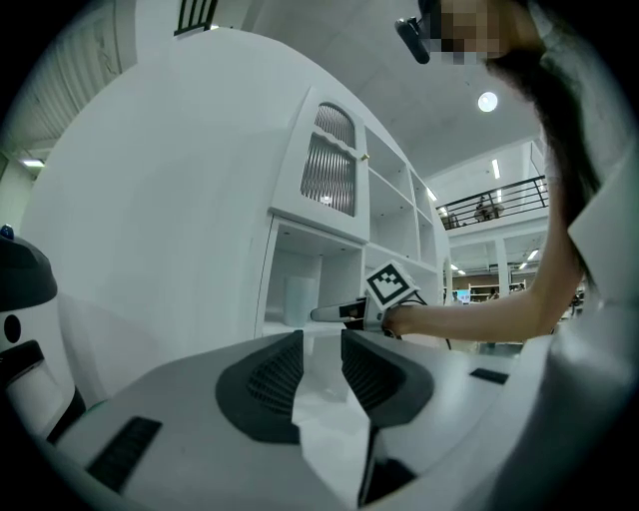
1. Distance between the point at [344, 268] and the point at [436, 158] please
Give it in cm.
Estimated: 570.3 cm.
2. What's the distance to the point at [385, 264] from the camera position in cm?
24.8 cm, roughly.
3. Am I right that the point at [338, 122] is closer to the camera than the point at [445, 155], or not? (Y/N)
Y
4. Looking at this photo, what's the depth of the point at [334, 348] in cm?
Estimated at 43.8 cm.
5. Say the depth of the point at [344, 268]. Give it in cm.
48.2 cm from the camera.
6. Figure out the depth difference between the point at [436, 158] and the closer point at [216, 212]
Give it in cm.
Around 322.8 cm, I think.
